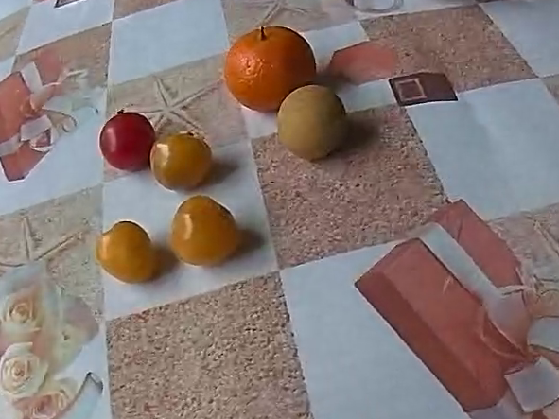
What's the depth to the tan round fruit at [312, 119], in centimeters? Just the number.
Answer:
20.0
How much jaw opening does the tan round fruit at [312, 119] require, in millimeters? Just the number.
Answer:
24
